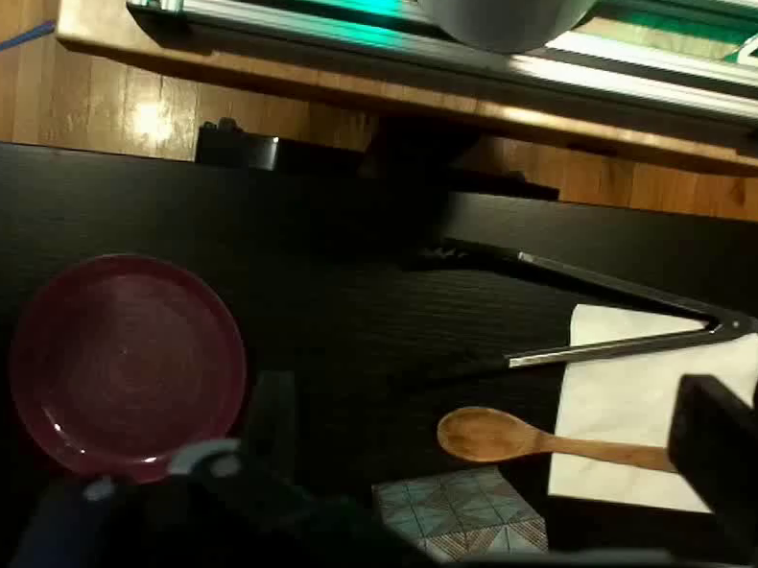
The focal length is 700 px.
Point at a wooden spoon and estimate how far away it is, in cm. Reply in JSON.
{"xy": [495, 434], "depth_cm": 59.3}
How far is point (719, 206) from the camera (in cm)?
142.5
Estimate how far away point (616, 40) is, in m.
0.55
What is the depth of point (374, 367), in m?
0.60
